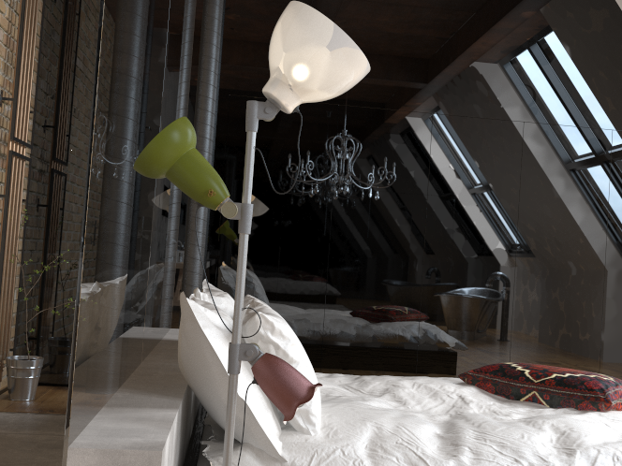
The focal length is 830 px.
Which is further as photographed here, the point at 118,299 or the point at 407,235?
the point at 407,235

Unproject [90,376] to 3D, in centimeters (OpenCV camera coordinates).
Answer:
(-55, 36, 211)

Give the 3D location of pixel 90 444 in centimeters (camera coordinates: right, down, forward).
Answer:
(-50, 48, 193)

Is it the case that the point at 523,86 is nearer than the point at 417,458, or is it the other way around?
the point at 417,458

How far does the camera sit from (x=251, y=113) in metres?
2.05

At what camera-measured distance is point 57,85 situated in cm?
554

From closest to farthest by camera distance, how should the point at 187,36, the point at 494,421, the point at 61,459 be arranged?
the point at 494,421, the point at 61,459, the point at 187,36

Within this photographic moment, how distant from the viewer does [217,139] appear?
18.4 ft

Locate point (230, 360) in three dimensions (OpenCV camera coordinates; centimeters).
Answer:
(-19, 31, 203)

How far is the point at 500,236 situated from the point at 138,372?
134 inches

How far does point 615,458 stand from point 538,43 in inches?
152

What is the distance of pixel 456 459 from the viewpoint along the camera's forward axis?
8.33 ft

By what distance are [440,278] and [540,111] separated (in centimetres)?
139

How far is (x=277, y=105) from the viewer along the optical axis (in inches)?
80.7

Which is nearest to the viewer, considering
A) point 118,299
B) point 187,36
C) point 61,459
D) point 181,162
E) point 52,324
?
point 181,162

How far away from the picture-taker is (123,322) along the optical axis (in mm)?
2648

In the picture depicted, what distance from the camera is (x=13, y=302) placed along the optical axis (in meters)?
5.08

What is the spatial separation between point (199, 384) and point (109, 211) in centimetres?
66

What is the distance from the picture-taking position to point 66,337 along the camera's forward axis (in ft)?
18.1

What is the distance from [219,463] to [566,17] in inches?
180

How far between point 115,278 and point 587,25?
4.58m

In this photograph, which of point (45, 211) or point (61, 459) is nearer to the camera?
point (61, 459)

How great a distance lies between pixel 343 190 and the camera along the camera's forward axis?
18.7ft
